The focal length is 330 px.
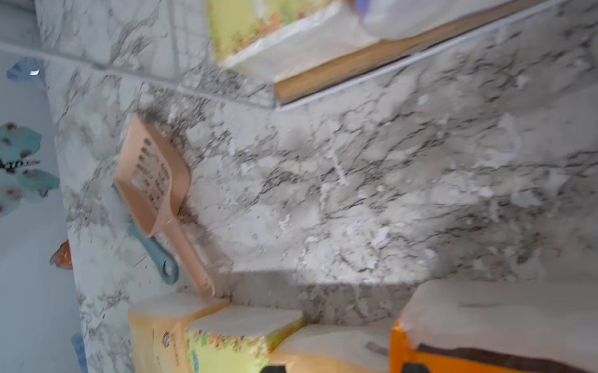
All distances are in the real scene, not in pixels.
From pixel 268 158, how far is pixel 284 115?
1.36 inches

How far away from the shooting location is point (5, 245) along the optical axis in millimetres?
567

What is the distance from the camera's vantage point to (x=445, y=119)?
175mm

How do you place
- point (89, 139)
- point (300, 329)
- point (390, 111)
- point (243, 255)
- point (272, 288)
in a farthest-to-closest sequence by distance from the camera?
1. point (89, 139)
2. point (243, 255)
3. point (272, 288)
4. point (300, 329)
5. point (390, 111)

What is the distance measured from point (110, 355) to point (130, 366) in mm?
59

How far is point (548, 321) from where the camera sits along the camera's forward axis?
0.101 meters

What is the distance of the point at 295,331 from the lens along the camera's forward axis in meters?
0.219

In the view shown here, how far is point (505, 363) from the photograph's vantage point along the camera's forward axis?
98 mm

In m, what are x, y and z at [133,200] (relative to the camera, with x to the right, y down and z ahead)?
(-0.178, 0.015, 0.381)

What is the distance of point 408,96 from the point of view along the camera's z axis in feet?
0.620

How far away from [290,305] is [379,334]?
0.091 meters

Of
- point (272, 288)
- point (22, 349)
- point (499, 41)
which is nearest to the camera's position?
point (499, 41)

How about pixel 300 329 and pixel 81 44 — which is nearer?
pixel 300 329

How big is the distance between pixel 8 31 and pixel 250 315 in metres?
0.667

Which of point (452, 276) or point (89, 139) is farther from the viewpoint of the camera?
point (89, 139)

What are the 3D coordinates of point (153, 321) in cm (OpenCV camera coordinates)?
(-12.4, 11.0, 29.3)

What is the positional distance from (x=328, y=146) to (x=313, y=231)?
5.9 centimetres

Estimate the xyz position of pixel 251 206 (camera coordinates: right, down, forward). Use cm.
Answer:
(-3.8, 1.6, 28.1)

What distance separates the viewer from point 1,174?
58.2 cm

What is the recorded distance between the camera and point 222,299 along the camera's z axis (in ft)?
1.002

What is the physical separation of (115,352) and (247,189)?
0.350 metres

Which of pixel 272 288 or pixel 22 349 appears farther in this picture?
pixel 22 349

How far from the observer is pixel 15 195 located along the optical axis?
23.20 inches
